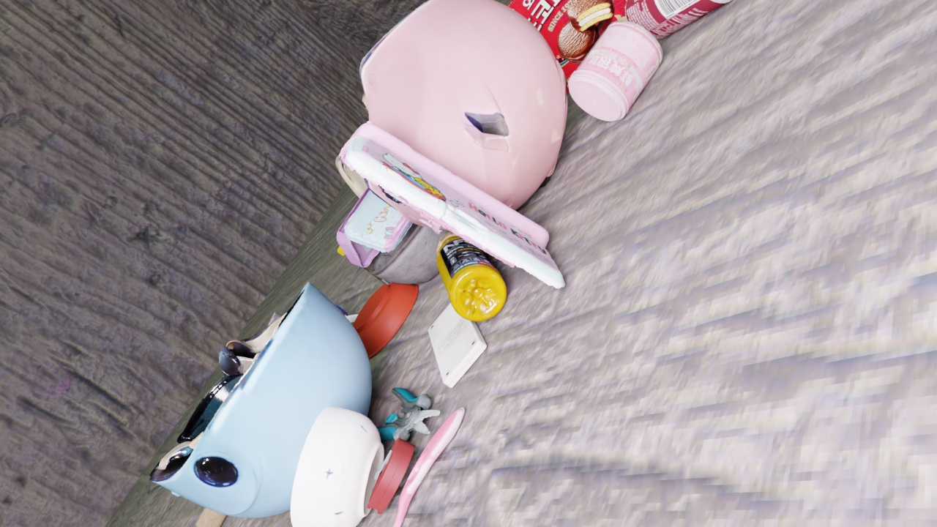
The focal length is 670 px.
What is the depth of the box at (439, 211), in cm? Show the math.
Endpoints: (343, 147), (564, 283)
Real span ~ 22.1 cm
Span in the image = sqrt((564 - 343)**2 + (283 - 147)**2) = 259 px
Distance = focal length * real span / span in the image = 670 * 22.1 / 259 = 57.2 cm
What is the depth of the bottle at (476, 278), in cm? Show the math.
Endpoints: (449, 233), (482, 321)
Real span ~ 9.7 cm
Span in the image = sqrt((482 - 449)**2 + (321 - 233)**2) = 94 px
Distance = focal length * real span / span in the image = 670 * 9.7 / 94 = 69.1 cm
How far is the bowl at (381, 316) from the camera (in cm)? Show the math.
Endpoints: (417, 285), (368, 355)
Real span ~ 11.5 cm
Span in the image = sqrt((417 - 368)**2 + (355 - 285)**2) = 85 px
Distance = focal length * real span / span in the image = 670 * 11.5 / 85 = 90.6 cm
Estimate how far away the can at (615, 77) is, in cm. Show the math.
Endpoints: (647, 29), (585, 112)
Real span ~ 10.4 cm
Span in the image = sqrt((647 - 585)**2 + (112 - 29)**2) = 104 px
Distance = focal length * real span / span in the image = 670 * 10.4 / 104 = 67.0 cm
